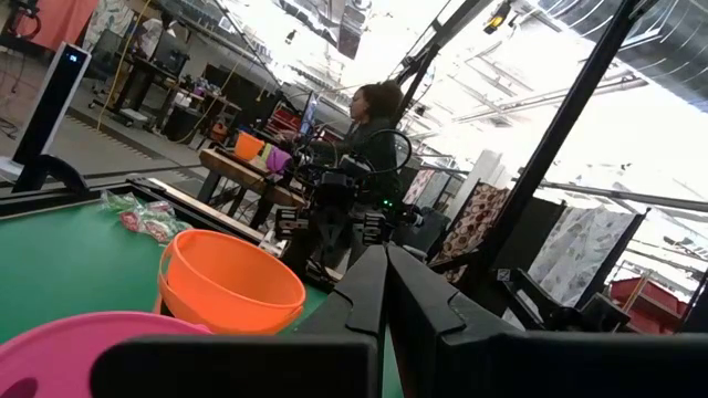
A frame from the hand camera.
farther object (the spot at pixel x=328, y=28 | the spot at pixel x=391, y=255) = The spot at pixel x=328, y=28.
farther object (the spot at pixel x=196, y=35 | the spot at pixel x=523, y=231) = The spot at pixel x=196, y=35.
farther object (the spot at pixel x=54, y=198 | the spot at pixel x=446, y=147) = The spot at pixel x=446, y=147.
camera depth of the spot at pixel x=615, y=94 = 3.20 metres.
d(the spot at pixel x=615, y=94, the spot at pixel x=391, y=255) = 4.01 metres.
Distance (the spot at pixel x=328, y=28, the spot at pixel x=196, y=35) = 1.85 metres.
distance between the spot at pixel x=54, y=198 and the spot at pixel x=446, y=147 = 4.79 metres.
